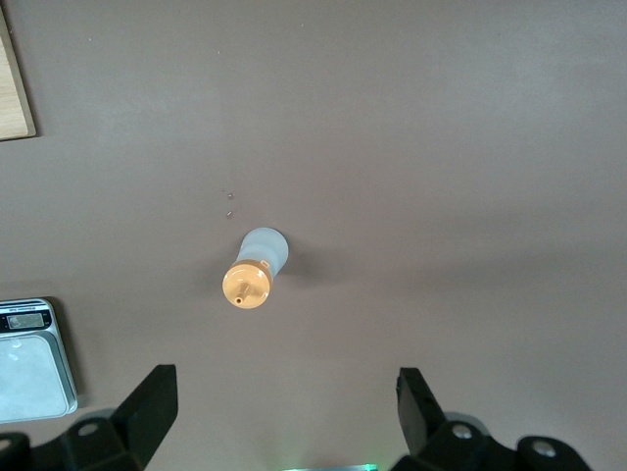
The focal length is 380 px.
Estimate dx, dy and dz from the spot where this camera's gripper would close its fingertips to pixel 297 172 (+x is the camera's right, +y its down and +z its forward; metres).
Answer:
(-0.016, -0.153, 0.383)

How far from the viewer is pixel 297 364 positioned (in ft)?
2.03

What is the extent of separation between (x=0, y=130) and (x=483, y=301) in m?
0.75

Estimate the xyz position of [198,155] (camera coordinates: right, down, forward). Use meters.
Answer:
(-0.169, -0.117, 0.543)

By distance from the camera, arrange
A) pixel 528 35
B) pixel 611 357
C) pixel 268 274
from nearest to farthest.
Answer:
pixel 268 274
pixel 528 35
pixel 611 357

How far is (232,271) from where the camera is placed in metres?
0.42

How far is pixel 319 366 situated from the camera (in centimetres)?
61.8

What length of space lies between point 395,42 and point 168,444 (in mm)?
737

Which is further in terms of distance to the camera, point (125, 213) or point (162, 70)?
point (125, 213)

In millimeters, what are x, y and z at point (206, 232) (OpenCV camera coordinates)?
(-165, -7, 569)

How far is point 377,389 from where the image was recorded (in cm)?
62.6

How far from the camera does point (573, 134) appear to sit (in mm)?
528

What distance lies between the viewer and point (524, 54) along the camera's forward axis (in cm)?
50.5

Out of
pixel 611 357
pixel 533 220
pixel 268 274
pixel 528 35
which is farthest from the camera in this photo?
pixel 611 357

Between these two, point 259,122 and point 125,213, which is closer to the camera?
point 259,122

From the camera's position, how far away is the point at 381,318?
1.958ft

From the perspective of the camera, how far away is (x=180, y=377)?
2.057 feet

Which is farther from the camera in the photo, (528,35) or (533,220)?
(533,220)

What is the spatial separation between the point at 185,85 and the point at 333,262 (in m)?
0.33

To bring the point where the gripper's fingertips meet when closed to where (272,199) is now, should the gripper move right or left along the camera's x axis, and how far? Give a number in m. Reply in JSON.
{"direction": "left", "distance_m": 0.052}

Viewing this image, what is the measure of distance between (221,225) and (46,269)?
0.29 metres

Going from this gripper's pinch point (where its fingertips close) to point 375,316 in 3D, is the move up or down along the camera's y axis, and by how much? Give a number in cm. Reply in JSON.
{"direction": "down", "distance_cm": 6.5}

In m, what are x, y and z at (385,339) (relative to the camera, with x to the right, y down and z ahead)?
(0.111, 0.163, 0.605)

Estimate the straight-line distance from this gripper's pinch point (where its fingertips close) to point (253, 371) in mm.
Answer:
495

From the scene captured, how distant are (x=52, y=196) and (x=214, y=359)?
350 mm

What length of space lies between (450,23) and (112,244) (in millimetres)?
577

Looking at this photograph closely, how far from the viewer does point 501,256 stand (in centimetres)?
57.0
